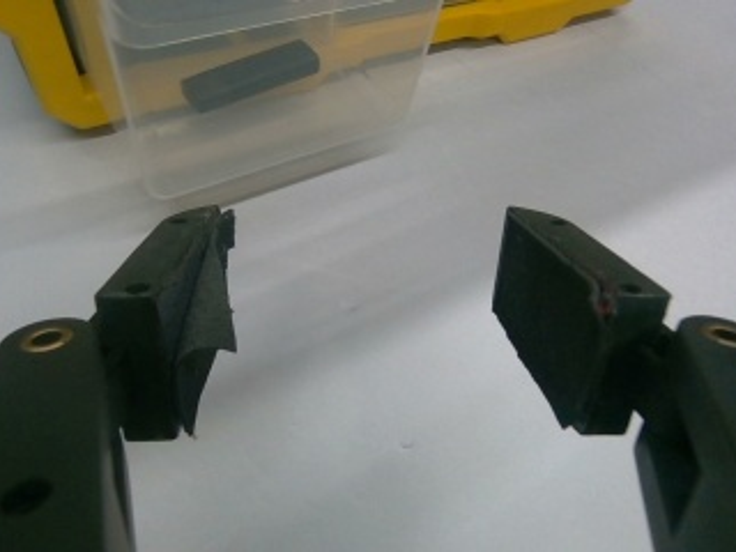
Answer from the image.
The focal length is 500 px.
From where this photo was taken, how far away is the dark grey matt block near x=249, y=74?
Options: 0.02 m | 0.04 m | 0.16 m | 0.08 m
0.16 m
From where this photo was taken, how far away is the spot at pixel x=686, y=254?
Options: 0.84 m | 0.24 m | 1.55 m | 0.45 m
0.24 m
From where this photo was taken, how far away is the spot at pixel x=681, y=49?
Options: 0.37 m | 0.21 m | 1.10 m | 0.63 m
0.37 m
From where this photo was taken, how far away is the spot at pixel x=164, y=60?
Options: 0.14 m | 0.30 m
0.14 m
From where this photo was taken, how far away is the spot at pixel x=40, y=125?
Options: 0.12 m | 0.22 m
0.22 m
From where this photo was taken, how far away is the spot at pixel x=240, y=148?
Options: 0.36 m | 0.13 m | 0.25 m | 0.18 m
0.18 m
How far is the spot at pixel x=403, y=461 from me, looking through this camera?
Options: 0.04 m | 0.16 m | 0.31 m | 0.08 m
0.16 m
